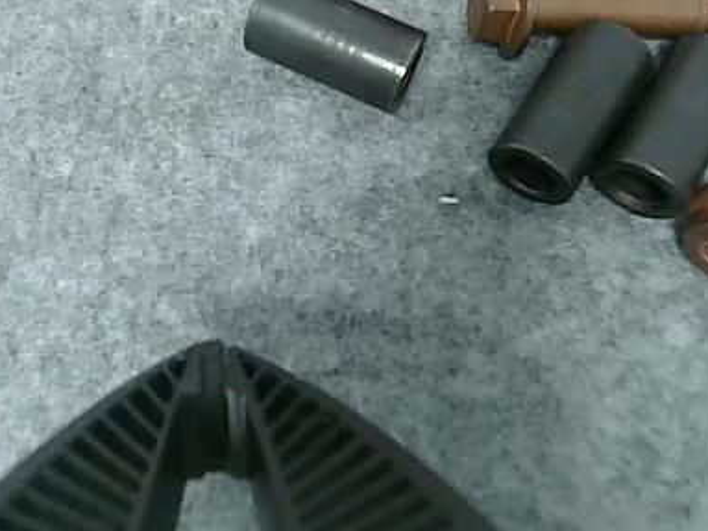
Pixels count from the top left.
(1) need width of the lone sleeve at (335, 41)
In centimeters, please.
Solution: 1.7 cm
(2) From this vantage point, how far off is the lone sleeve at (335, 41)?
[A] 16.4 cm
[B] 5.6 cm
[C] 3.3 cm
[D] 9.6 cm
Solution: [A] 16.4 cm
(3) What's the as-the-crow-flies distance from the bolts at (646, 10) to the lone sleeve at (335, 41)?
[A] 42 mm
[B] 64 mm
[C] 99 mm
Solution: [B] 64 mm
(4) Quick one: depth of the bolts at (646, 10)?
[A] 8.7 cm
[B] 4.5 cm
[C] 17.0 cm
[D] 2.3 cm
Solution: [C] 17.0 cm
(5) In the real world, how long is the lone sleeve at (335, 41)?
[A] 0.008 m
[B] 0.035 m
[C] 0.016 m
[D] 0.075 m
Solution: [B] 0.035 m
